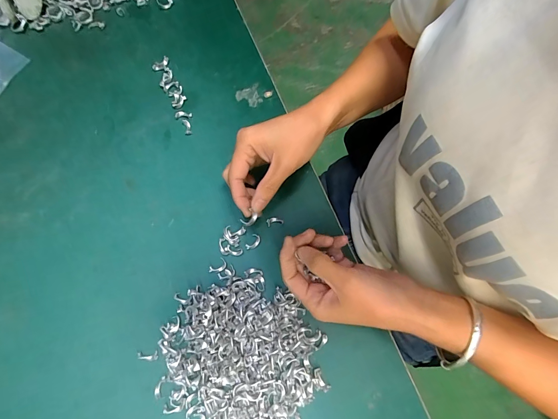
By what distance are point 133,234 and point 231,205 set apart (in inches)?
4.53

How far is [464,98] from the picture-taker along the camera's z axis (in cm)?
20.1

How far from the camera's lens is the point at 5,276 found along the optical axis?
0.320 metres

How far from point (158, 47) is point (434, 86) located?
0.363m

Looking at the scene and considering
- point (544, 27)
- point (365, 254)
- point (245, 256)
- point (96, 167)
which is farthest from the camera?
point (365, 254)

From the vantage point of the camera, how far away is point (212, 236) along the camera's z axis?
0.341 metres

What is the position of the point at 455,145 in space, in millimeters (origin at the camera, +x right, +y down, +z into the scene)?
(118, -42, 208)

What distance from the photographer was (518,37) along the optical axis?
0.180 metres

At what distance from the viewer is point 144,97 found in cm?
39.2

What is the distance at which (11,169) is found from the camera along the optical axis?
0.361m

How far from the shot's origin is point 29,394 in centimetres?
28.6

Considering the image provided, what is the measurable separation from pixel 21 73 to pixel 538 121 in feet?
1.803

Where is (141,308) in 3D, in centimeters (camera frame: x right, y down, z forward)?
(-14.4, 10.4, 31.3)

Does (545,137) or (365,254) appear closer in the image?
(545,137)

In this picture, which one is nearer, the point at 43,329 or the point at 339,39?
the point at 43,329

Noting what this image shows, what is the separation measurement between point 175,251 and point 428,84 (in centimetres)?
28.4

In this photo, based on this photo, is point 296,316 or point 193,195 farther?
point 193,195

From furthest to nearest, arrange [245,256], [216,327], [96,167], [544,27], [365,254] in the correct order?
1. [365,254]
2. [96,167]
3. [245,256]
4. [216,327]
5. [544,27]

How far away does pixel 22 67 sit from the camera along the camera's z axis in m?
0.406

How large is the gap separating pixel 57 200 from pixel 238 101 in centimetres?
24.5

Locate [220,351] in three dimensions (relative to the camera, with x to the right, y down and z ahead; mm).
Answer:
(-57, 138, 290)

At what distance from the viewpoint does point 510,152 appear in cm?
18.6

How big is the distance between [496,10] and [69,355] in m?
0.442
